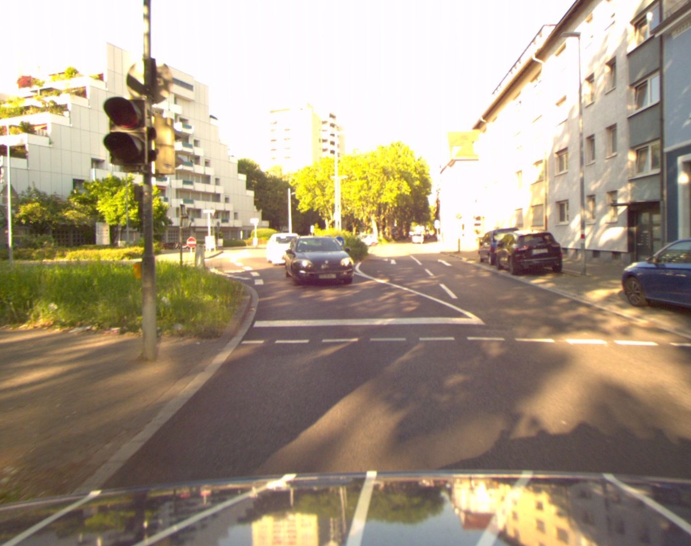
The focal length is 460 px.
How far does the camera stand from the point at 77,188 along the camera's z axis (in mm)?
53046

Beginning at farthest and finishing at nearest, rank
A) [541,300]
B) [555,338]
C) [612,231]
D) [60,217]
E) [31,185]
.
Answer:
[31,185] > [60,217] > [612,231] > [541,300] > [555,338]

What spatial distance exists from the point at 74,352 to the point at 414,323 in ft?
17.6

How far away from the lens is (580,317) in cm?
928

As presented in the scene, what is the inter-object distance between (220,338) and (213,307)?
1.65m

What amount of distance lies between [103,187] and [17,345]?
50143mm

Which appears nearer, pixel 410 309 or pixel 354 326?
pixel 354 326

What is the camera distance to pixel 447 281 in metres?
16.1

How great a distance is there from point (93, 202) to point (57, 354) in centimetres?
5406

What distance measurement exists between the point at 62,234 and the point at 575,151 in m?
53.9

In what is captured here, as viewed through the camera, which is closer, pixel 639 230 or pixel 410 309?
pixel 410 309

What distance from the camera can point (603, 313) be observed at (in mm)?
9645

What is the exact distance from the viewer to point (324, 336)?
25.0ft

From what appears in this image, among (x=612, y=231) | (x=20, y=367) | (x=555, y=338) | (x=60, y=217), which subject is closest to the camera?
(x=20, y=367)

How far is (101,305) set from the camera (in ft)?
30.7

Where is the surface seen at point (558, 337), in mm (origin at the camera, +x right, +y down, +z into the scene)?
(3475, 1022, 7287)

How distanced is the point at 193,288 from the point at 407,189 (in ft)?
192

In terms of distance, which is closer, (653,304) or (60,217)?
(653,304)

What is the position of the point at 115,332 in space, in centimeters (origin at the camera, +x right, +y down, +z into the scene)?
(-370, 94, 787)

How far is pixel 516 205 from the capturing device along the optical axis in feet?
108

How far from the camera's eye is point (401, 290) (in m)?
13.2

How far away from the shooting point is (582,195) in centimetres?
2140

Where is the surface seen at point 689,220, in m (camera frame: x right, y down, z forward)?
(11.05, -1.67, 13.93)
